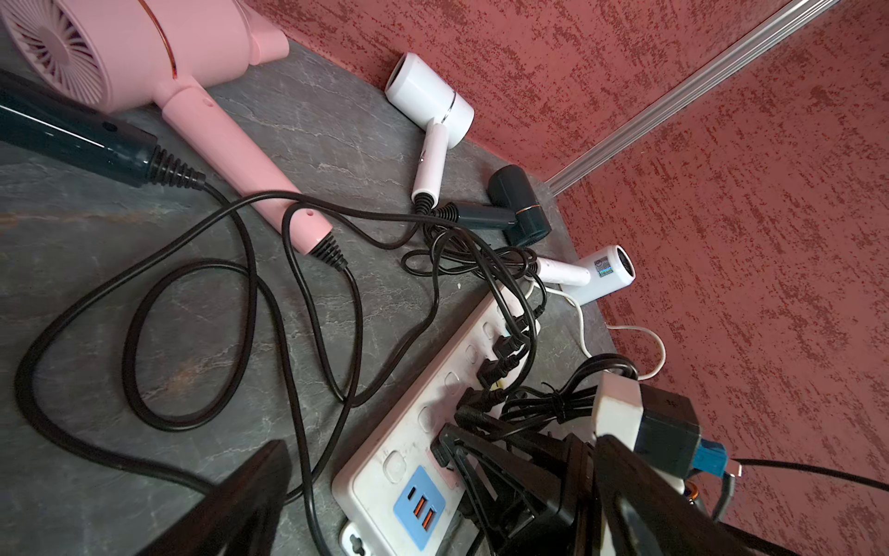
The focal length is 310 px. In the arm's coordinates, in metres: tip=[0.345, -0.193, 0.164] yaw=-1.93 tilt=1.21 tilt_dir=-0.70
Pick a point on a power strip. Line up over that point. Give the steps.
Power strip: at (396, 495)
Spot straight below the gripper: (275, 483)
Gap right in the picture ≈ 0.068 m
Gap up in the picture ≈ -0.005 m
Picture right, in the arm's axes = (cos(yaw), sin(yaw)) = (cos(-1.93), sin(-1.93)) = (-0.352, -0.936)
Picture up, in the arm's axes = (-sin(yaw), cos(yaw)) = (0.936, -0.352)
Move = gap right × picture right + gap up × picture up = 0.068 × (-0.352, -0.936) + (-0.005) × (0.936, -0.352) = (-0.029, -0.062) m
Goal = tip + move = (0.345, -0.193) + (-0.029, -0.062) = (0.316, -0.255) m
Distance to move = √((-0.029)² + (-0.062)²) = 0.068 m
Lined up before the move (within 0.02 m)? 0.068 ≥ 0.02, so no
